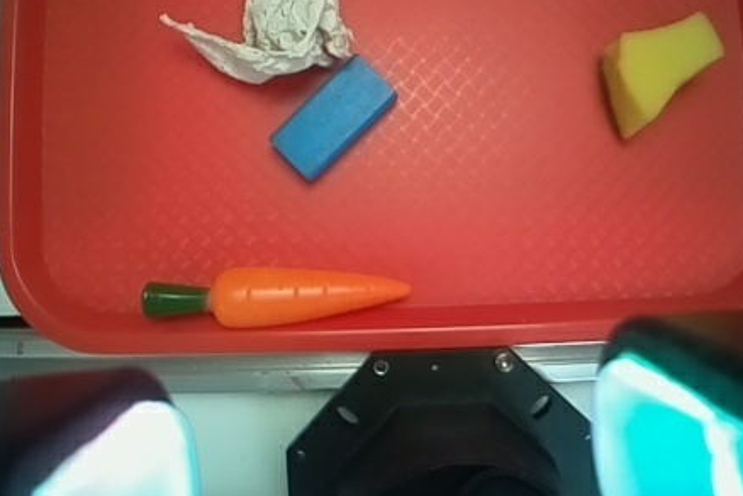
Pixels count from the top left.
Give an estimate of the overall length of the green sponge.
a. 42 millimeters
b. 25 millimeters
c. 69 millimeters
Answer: c
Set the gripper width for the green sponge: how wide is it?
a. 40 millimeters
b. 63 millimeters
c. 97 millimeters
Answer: a
